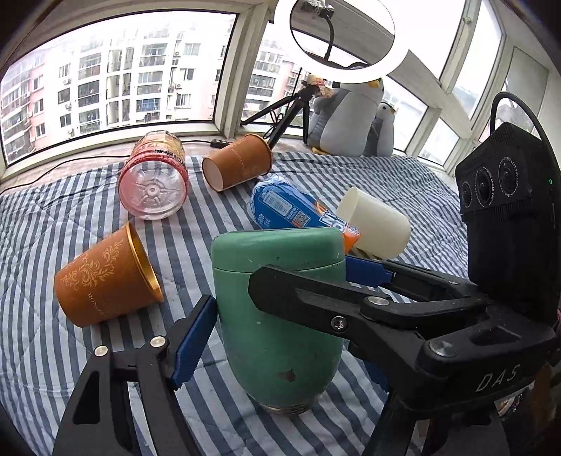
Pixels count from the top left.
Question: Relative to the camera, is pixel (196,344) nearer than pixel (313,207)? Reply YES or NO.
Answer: YES

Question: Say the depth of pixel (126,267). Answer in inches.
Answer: 4.6 inches

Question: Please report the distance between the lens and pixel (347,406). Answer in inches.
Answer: 5.6 inches

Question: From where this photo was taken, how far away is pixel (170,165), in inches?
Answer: 7.5 inches

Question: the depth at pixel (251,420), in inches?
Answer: 4.8 inches

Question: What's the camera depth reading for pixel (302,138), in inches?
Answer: 22.5 inches

